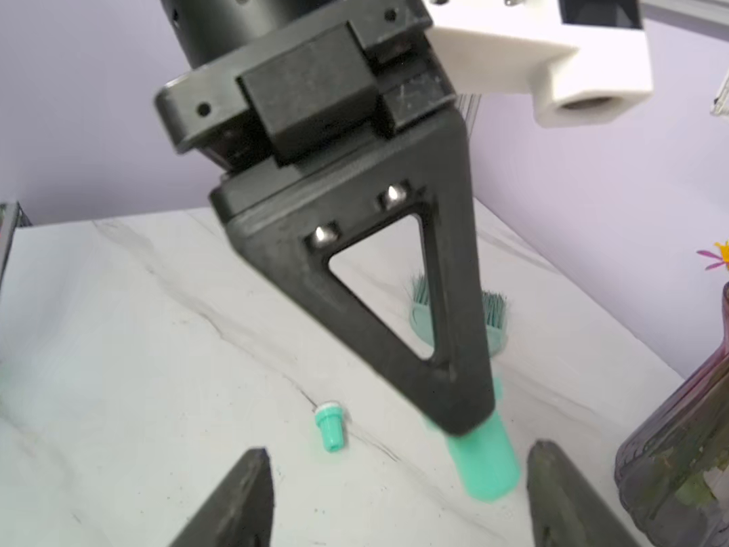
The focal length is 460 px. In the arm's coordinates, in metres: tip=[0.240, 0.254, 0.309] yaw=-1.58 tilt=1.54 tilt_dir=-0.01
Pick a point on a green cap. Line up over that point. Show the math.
Green cap: at (331, 411)
Going straight down, the gripper lands: below the picture
Offset right in the picture ~ -0.014 m
Offset up in the picture ~ 0.228 m
Picture right, in the arm's axes = (cos(yaw), sin(yaw)) = (cos(-1.58), sin(-1.58)) = (-0.009, -1.000)
Picture up, in the arm's axes = (-sin(yaw), cos(yaw)) = (1.000, -0.009)
Move = offset right * picture right + offset up * picture up = -0.014 * (-0.009, -1.000) + 0.228 * (1.000, -0.009) = (0.228, 0.012) m
New position = tip + move = (0.240, 0.254) + (0.228, 0.012) = (0.468, 0.266) m
Distance to move = sqrt(0.228**2 + 0.012**2) = 0.228 m
Lined up already (within 0.02 m)? 0.228 >= 0.02, so no
